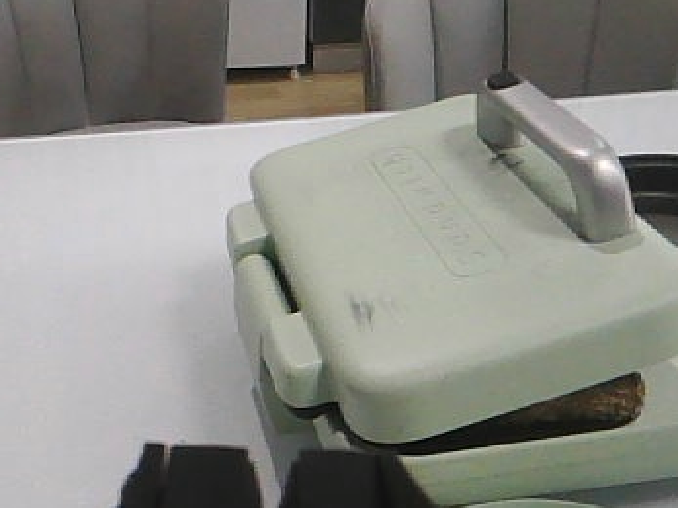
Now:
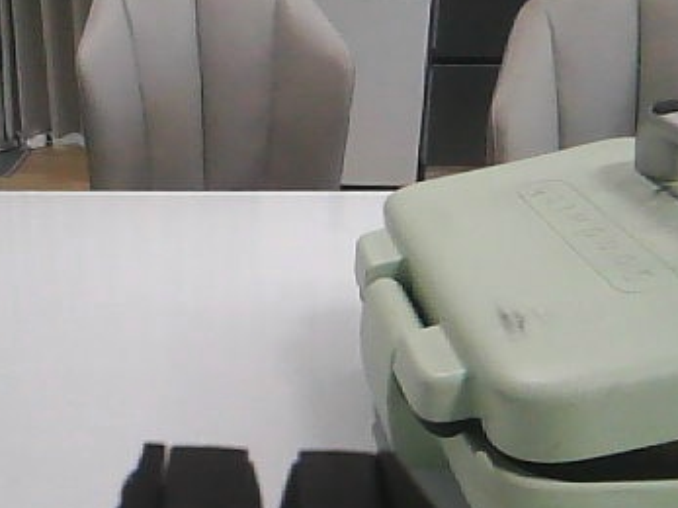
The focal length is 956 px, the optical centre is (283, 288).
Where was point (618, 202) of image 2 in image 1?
[460, 172]
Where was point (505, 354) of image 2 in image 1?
[354, 347]
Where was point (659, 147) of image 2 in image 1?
[495, 116]
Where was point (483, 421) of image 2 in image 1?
[340, 405]
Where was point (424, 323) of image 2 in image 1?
[289, 304]
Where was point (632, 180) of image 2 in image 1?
[473, 147]
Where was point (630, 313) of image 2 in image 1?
[463, 299]
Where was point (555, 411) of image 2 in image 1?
[398, 401]
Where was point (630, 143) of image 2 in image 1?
[472, 103]
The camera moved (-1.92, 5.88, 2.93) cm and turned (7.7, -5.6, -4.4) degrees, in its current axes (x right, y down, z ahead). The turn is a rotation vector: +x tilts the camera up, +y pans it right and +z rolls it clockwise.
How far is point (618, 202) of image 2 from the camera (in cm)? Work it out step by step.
Match in image 1: (460, 172)
Lens distortion: small
Corrected for the turn = (460, 172) rotated by (-7.7, 5.6, 4.4) degrees = (561, 318)
Parallax in y = 318 - 202 = 116 px
Pixels from centre = 318 - 288 = 30 px
Depth = (focal length · move down - pixels from centre · move ahead) / parallax = (956 · 5.88 - 30 · 2.93) / 116 = (5621.28 - 87.9) / 116 = 5533.38 / 116 = 47.7 cm
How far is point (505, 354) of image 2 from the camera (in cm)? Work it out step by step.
Match in image 1: (354, 347)
Lens distortion: small
Corrected for the turn = (354, 347) rotated by (-7.7, 5.6, 4.4) degrees = (441, 488)
Parallax in y = 488 - 354 = 134 px
Pixels from centre = 488 - 288 = 200 px
Depth = (focal length · move down - pixels from centre · move ahead) / parallax = (956 · 5.88 - 200 · 2.93) / 134 = (5621.28 - 586) / 134 = 5035.28 / 134 = 37.6 cm
